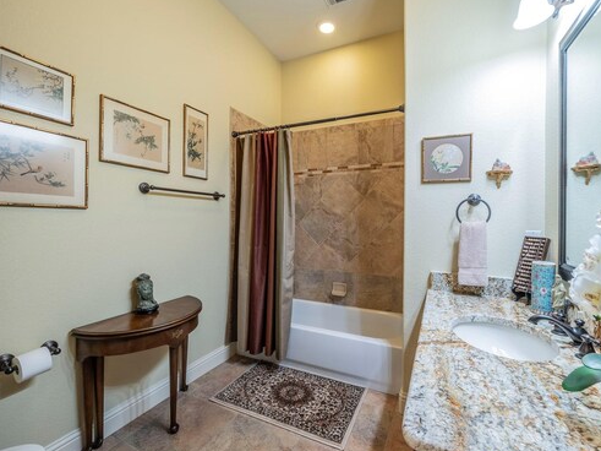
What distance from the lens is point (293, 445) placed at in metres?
1.49

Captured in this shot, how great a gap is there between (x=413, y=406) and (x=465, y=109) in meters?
1.56

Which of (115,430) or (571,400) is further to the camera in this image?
(115,430)

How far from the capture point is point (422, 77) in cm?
154

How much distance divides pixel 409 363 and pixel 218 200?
1865 mm

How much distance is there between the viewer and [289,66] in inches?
115

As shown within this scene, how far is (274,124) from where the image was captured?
2.93 meters

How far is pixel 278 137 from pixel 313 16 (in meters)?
1.14

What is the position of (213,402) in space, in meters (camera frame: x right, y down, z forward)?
(-0.55, 1.16, 1.86)

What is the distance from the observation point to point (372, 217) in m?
2.43

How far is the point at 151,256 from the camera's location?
5.97ft

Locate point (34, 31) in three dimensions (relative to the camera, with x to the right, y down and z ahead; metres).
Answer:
(-1.20, -0.89, 1.30)

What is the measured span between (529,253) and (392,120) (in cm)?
155

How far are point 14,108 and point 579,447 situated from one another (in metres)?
2.11

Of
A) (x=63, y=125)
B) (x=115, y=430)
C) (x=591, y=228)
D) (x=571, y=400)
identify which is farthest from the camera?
(x=115, y=430)

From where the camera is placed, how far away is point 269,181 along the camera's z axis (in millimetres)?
2237

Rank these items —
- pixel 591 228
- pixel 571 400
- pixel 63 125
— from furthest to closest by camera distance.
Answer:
pixel 63 125
pixel 591 228
pixel 571 400

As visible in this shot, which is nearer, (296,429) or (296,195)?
(296,429)

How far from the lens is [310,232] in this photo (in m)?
2.73

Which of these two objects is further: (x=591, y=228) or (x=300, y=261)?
(x=300, y=261)

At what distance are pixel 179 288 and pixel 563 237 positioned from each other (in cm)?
230

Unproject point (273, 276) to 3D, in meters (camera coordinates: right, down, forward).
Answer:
(-0.19, 0.40, 2.21)

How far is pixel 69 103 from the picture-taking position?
1.41m
